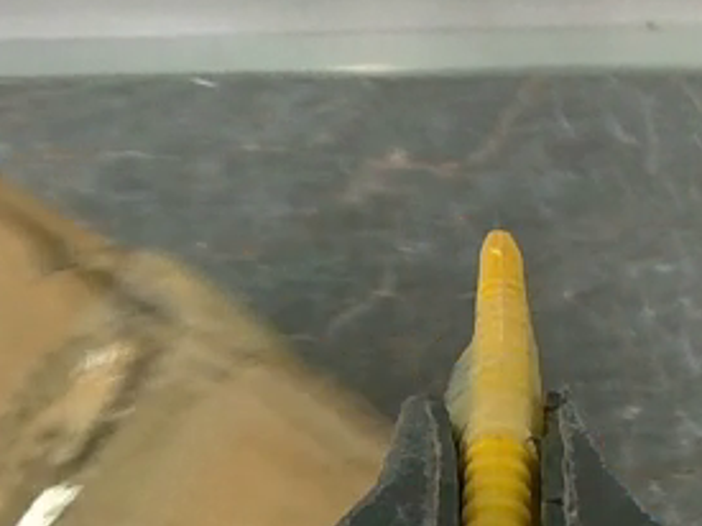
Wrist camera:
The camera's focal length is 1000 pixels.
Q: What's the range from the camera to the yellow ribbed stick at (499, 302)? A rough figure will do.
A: I'd say 16cm.
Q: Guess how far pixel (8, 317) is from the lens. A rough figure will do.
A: I'd say 27cm.
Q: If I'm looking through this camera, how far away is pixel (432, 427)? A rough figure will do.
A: Roughly 13cm from the viewpoint.
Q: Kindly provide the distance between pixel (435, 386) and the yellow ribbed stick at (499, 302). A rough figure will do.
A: About 28cm, straight-line.
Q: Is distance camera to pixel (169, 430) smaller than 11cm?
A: nope
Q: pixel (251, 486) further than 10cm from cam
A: yep
